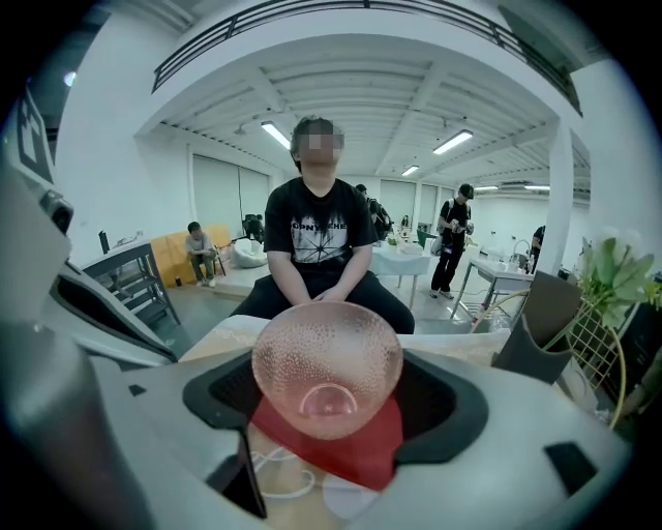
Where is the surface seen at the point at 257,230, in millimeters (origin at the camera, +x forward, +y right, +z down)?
(3715, -1904, -994)

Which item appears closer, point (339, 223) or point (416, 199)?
point (339, 223)

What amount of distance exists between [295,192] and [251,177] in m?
4.694

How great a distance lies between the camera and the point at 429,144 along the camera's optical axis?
245.3cm

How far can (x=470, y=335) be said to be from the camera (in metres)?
0.221

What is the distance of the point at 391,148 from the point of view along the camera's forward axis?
2.759 metres

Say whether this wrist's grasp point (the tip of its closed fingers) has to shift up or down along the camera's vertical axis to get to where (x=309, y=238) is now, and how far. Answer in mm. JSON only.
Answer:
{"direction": "up", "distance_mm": 173}

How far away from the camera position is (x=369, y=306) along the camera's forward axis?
0.538 metres

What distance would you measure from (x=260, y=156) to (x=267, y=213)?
14.587ft

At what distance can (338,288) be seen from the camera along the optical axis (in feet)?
1.867

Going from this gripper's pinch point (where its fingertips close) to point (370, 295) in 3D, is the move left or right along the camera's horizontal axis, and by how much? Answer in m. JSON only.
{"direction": "right", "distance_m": 0.153}

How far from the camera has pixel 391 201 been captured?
4725mm

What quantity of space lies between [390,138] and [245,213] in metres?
4.090

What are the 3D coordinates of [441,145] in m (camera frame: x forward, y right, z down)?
(1.995, 1.954, -2.201)

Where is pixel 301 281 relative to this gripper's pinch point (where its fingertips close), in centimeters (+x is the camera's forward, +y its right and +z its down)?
(46.4, -10.4, -0.8)

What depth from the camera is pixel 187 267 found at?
6.883 ft

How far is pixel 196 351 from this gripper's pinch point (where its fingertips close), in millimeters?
242

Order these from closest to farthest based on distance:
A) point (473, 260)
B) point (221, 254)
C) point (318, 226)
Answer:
point (318, 226), point (473, 260), point (221, 254)

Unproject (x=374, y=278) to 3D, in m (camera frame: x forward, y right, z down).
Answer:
(0.640, 0.183, 0.042)

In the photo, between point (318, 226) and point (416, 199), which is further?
point (416, 199)

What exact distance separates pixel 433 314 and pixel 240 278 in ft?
9.712

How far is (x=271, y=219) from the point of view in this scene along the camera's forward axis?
0.572 metres

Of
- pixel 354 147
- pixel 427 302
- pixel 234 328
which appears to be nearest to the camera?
pixel 234 328

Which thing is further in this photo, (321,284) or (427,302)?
(427,302)

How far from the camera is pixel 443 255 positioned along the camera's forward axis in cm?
191.4

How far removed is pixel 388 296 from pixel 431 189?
580.0 centimetres

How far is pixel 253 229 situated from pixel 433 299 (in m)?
4.104
